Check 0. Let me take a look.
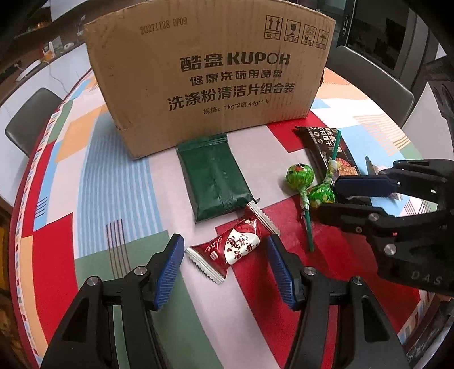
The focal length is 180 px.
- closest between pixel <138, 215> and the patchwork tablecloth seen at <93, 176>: pixel <138, 215>
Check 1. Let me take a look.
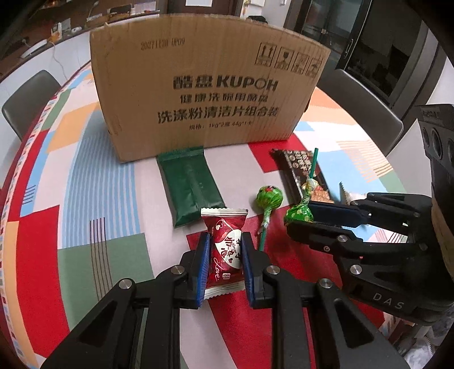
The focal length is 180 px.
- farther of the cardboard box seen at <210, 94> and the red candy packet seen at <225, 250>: cardboard box
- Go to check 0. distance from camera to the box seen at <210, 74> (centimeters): 11.7
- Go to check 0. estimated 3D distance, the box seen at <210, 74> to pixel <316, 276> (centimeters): 15.5
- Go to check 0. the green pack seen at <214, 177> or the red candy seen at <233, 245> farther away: green pack
